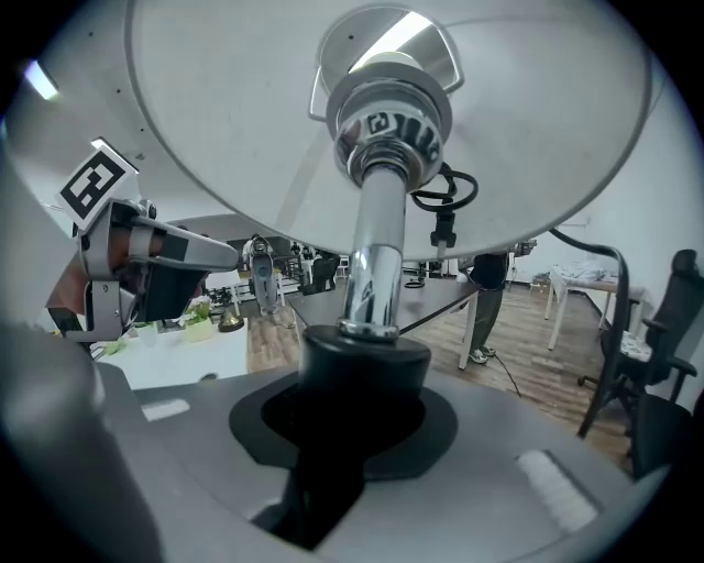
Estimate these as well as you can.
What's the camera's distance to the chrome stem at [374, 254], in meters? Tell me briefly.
Approximately 0.05 meters.
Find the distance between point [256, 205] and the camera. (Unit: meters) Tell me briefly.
Around 0.11 meters.
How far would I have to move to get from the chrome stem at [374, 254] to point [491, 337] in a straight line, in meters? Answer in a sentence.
I get 2.26 meters.
